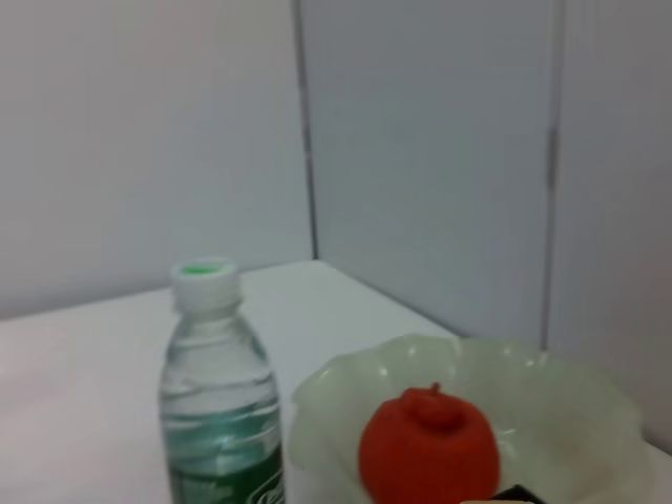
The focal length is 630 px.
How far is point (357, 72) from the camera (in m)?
0.706
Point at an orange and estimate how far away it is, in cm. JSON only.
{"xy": [429, 446], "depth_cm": 37.5}
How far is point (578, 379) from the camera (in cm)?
44.1
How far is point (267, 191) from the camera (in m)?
0.824
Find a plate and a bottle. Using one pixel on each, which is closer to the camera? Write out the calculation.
Plate: pixel (572, 415), depth ≈ 43.1 cm
Bottle: pixel (217, 421), depth ≈ 30.0 cm
Comparison: 30.0 < 43.1
Closer to the camera: bottle
